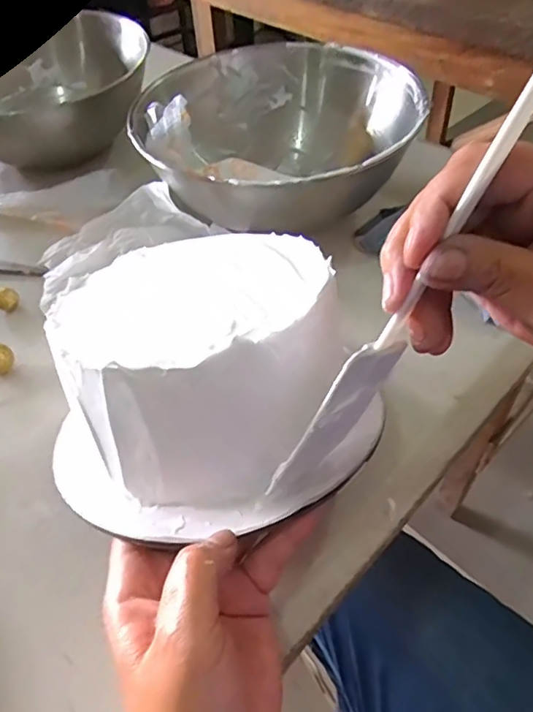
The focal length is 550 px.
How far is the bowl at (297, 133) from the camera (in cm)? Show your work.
Endpoints: (126, 122), (425, 122)
True size ≈ 27.3 cm
Apparent size = 425 − 126 = 299 px
Distance = focal length × true size ÷ apparent size = 550 × 27.3 ÷ 299 = 50.2 cm
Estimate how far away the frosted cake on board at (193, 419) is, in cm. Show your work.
Endpoints: (63, 421), (384, 421)
True size ≈ 18.0 cm
Apparent size = 384 − 63 = 321 px
Distance = focal length × true size ÷ apparent size = 550 × 18.0 ÷ 321 = 30.8 cm
